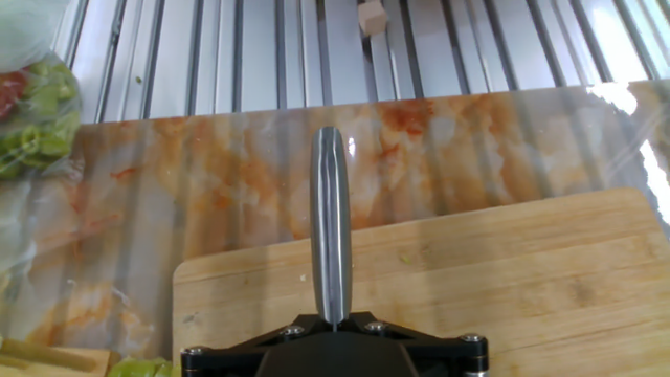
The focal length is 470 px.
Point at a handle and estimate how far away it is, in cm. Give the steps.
Location: (329, 186)
Endpoints: (311, 229), (349, 228)
Span in pixels = √((349 - 311)² + (229 - 228)²) = 38 px
Actual span ≈ 1.3 cm
Depth = focal length · actual span / span in pixels = 470 · 1.3 / 38 = 16.1 cm
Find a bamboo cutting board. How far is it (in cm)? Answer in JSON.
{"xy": [538, 273], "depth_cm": 32.0}
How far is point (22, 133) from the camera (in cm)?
37.9
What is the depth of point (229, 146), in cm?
40.0
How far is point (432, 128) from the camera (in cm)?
39.8
